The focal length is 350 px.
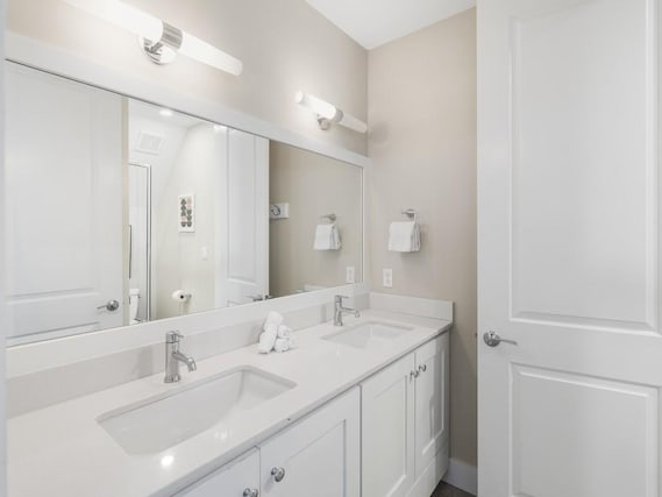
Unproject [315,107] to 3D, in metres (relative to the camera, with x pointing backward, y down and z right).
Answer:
(-1.71, -0.69, -0.07)

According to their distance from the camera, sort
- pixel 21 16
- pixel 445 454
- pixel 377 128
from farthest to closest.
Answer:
pixel 377 128
pixel 445 454
pixel 21 16

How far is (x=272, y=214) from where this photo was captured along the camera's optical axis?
67.7 inches

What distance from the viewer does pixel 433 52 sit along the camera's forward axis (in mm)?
1965

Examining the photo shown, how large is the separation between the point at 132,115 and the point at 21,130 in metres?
0.30

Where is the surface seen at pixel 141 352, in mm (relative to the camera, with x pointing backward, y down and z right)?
(-1155, 338, -617)

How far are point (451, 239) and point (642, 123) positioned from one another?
0.93 m

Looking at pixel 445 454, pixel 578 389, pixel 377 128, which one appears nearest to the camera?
pixel 578 389

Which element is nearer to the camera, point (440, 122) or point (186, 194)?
point (186, 194)

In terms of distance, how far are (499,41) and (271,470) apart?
68.3 inches

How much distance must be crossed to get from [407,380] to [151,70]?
1545mm

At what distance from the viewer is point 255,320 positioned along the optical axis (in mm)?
1532

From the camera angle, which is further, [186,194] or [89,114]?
[186,194]

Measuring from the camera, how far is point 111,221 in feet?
3.75

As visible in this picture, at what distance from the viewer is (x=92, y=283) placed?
1.11m

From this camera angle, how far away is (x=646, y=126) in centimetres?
115

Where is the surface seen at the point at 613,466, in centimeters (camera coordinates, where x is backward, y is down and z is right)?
(-123, 80, 105)

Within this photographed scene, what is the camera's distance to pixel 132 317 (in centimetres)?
117

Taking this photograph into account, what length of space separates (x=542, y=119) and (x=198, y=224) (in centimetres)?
143

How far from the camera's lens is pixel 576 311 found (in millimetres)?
1282

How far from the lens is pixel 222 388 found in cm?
119

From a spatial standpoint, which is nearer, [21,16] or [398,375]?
[21,16]

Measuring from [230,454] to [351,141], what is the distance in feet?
5.85
